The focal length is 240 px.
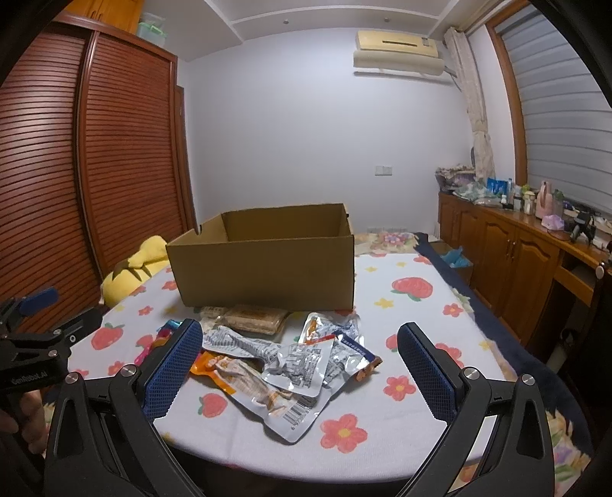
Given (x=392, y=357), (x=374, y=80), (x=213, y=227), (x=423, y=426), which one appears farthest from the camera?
(x=374, y=80)

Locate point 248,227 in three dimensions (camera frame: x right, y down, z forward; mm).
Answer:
(-126, -62, 561)

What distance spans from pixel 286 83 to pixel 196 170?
1.267 metres

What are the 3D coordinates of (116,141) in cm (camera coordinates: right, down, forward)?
(-83.4, -50.8, 73.6)

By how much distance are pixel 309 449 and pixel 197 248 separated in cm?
30.3

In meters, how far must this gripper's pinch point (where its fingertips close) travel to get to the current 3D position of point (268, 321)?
0.195

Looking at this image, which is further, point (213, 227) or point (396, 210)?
point (396, 210)

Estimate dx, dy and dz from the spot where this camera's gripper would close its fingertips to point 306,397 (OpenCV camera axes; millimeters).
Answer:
(5, 106, 72)

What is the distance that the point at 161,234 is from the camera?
1.135 m

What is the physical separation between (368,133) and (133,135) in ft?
6.112

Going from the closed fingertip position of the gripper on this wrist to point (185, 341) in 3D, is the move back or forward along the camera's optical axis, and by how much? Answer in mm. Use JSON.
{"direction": "back", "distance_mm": 45}

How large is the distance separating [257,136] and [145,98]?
4.163ft

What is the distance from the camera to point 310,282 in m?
0.333

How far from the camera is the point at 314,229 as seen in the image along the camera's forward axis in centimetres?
53.9

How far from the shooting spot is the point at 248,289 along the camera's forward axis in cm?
35.2

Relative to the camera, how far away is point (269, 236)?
0.560 metres

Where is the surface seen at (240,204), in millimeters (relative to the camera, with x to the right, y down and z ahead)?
(-591, -487, 2267)

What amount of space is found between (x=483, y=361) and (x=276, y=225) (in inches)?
19.33

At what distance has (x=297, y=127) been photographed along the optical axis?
1940 mm

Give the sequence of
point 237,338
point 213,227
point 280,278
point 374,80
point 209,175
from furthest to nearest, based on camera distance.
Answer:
point 209,175 > point 374,80 > point 213,227 > point 280,278 > point 237,338

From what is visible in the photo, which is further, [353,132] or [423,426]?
[353,132]

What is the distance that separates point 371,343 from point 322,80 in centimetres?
225.6

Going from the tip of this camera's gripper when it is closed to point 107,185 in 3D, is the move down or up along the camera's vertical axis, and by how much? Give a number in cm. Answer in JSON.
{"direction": "up", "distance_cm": 32.6}

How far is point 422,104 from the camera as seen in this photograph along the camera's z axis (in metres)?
1.694

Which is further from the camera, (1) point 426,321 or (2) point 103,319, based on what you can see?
(2) point 103,319

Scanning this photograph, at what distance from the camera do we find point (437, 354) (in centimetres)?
7.1

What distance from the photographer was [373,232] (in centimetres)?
223.8
